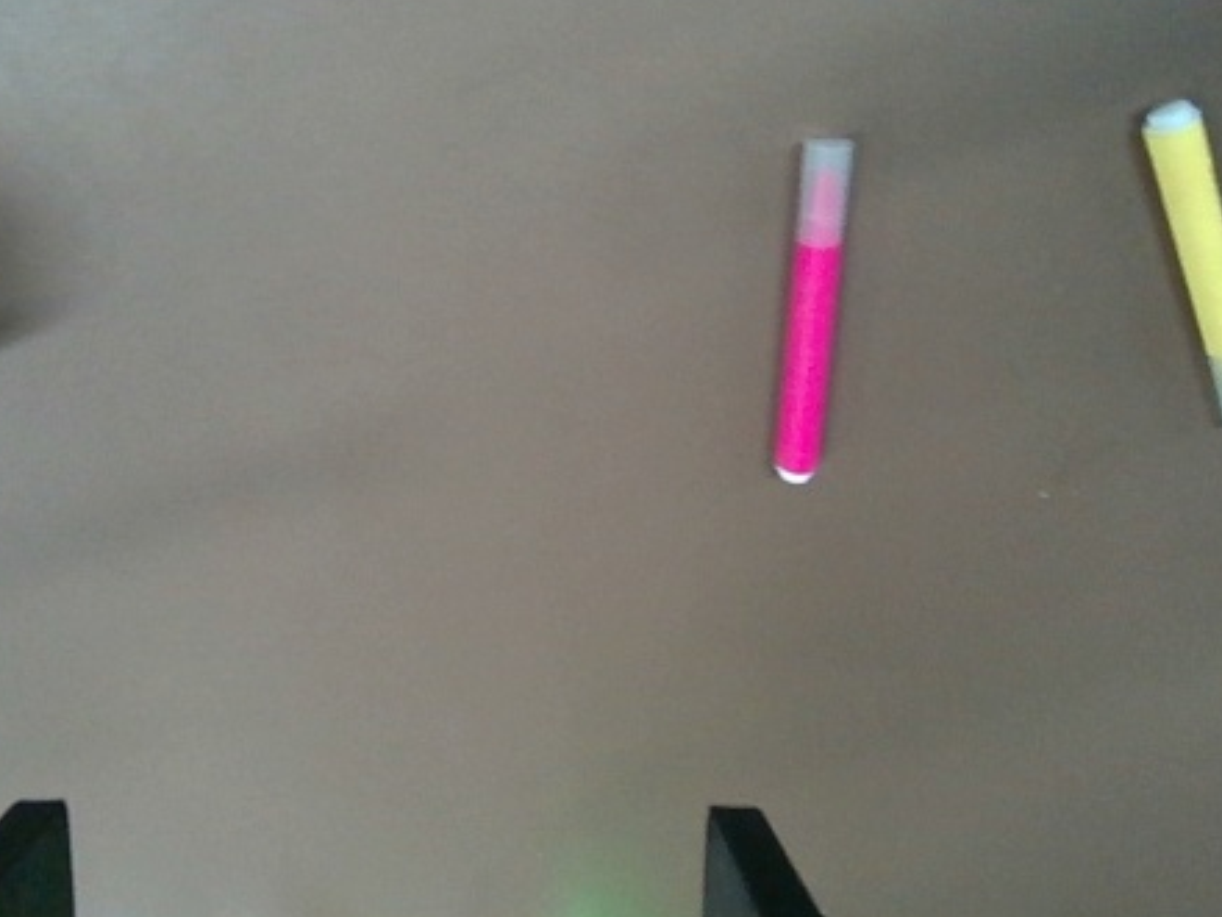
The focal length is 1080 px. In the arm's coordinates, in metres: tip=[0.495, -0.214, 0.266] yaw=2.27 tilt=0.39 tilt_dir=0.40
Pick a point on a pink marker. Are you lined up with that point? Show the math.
Pink marker: at (815, 287)
Going straight down, the gripper lands at: (511, 305)
Gap right in the image ≈ 0.109 m
Gap up in the image ≈ 0.012 m
Image right, in the arm's axes = (cos(yaw), sin(yaw)) = (cos(2.27), sin(2.27)) = (-0.644, 0.765)
Image up, in the arm's axes = (-sin(yaw), cos(yaw)) = (-0.765, -0.644)
Move = gap right × image right + gap up × image up = 0.109 × (-0.644, 0.765) + 0.012 × (-0.765, -0.644) = (-0.079, 0.076) m
Goal = tip + move = (0.495, -0.214) + (-0.079, 0.076) = (0.416, -0.138) m
Length of the move = √((-0.079)² + 0.076²) = 0.110 m
Lined up (within 0.02 m)? 0.110 ≥ 0.02, so no
